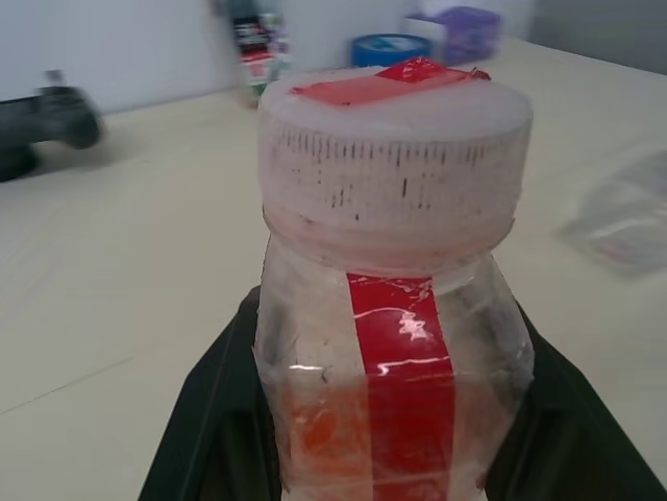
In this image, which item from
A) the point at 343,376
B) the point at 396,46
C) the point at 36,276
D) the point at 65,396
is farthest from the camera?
the point at 396,46

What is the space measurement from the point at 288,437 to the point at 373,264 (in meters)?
0.030

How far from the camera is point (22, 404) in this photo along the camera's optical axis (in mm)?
197

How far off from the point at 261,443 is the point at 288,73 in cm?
52.7

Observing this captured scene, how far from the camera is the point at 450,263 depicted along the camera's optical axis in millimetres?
61

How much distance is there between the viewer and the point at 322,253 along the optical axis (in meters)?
0.061

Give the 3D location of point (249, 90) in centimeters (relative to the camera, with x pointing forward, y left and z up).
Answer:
(51.6, 11.4, 20.3)

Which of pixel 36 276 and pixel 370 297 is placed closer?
pixel 370 297

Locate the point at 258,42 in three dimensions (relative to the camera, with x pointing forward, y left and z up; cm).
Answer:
(48.9, 9.8, 25.1)

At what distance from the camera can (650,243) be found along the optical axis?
0.280 m

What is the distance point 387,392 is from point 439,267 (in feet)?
0.064

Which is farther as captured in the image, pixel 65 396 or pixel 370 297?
pixel 65 396

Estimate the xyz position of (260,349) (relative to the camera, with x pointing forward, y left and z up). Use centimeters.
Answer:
(6.5, 1.3, -1.6)

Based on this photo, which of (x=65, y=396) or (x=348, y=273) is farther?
(x=65, y=396)

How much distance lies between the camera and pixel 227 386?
60mm

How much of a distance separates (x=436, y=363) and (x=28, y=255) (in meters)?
0.332

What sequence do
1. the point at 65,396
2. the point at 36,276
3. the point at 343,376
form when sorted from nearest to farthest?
the point at 343,376 → the point at 65,396 → the point at 36,276

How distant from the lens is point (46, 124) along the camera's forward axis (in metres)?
0.352

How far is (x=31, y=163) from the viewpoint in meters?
0.378

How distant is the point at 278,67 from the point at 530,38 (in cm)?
59.9

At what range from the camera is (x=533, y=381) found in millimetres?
62

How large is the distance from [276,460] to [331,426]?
0.043ft

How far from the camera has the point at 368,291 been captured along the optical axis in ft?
0.200
